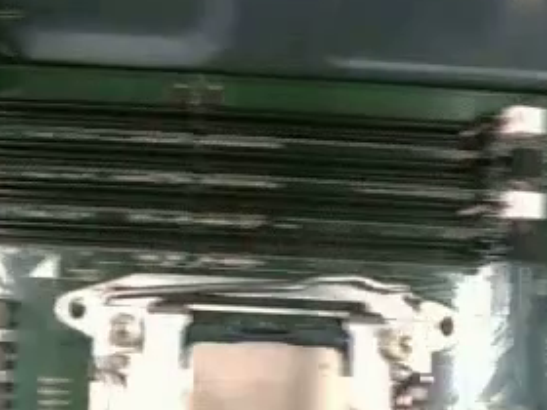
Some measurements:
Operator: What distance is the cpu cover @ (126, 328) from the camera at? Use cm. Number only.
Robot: 18.6
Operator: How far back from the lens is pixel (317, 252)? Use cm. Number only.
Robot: 20.0
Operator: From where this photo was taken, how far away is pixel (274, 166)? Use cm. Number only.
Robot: 20.2
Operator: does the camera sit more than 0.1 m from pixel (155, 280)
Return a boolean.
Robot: True
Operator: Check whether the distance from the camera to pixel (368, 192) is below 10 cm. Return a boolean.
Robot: False
